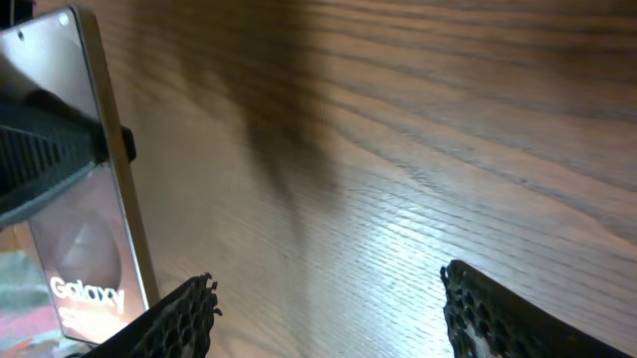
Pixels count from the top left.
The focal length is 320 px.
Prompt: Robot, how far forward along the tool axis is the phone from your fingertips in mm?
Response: 57

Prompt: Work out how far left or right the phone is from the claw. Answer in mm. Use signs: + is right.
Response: -110

